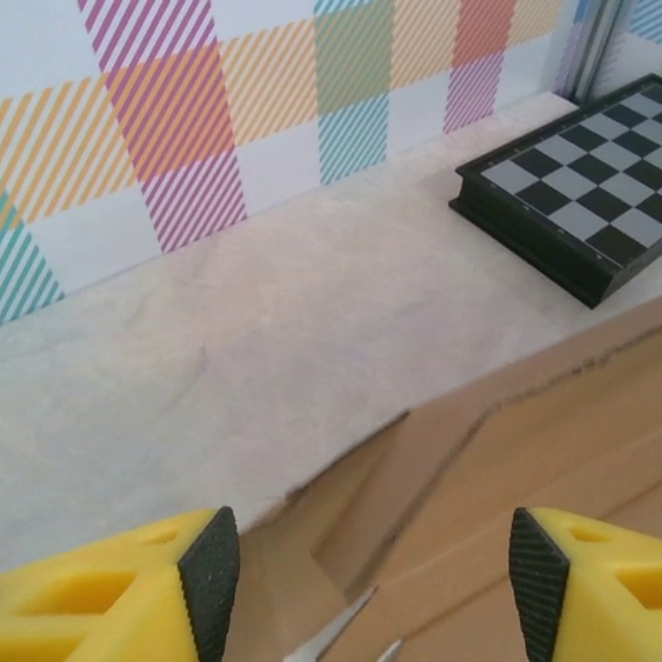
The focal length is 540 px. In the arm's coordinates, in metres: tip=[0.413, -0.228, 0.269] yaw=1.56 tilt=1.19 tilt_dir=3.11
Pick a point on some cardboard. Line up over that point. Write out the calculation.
Cardboard: pixel (619, 461)
Spot straight below the gripper: below the image
Gap right in the image ≈ 0.171 m
Gap up in the image ≈ 0.133 m
Image right, in the arm's axes = (cos(yaw), sin(yaw)) = (cos(1.56), sin(1.56)) = (0.011, 1.000)
Image up, in the arm's axes = (-sin(yaw), cos(yaw)) = (-1.000, 0.011)
Move = gap right × image right + gap up × image up = 0.171 × (0.011, 1.000) + 0.133 × (-1.000, 0.011) = (-0.131, 0.172) m
Goal = tip + move = (0.413, -0.228) + (-0.131, 0.172) = (0.282, -0.056) m
Distance to move = √((-0.131)² + 0.172²) = 0.216 m
Lined up before the move (within 0.02 m)? 0.216 ≥ 0.02, so no
